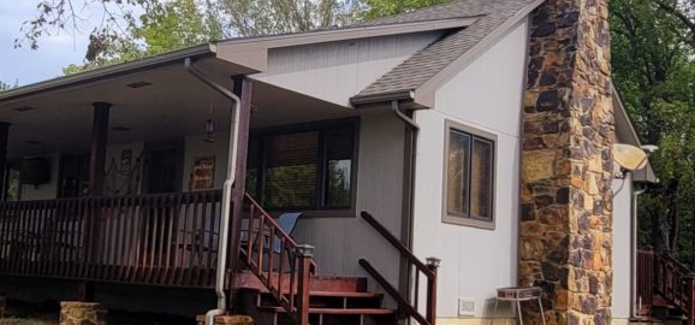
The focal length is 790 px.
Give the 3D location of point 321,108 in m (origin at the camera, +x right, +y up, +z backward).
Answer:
(-0.29, 0.59, -8.68)

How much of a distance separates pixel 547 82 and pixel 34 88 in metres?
6.34

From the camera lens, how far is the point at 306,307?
6624mm

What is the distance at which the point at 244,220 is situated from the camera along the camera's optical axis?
29.3 ft

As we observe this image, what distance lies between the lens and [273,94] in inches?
316

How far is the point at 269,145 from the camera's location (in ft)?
32.0

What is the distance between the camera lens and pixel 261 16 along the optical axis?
27.1 metres

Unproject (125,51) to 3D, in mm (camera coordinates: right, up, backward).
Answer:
(-1613, 808, -5663)

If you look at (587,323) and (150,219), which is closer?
(150,219)

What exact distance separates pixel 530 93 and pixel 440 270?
10.3ft

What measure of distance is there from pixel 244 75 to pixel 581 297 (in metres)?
5.36

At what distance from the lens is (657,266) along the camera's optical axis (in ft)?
44.2

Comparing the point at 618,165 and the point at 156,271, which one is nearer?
the point at 156,271

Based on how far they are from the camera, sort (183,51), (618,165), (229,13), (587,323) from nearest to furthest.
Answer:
(183,51) < (587,323) < (618,165) < (229,13)

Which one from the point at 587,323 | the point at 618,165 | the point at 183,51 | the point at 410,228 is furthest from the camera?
the point at 618,165

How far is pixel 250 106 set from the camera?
26.4 ft

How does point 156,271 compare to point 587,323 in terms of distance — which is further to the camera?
point 587,323

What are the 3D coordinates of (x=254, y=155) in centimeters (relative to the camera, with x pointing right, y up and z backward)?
(-118, 8, -989)

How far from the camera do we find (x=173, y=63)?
7019mm

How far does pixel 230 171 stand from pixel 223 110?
2375 mm

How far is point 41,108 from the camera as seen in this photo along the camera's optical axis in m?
9.63

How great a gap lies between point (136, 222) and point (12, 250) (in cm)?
245

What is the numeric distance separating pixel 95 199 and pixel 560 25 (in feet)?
20.9
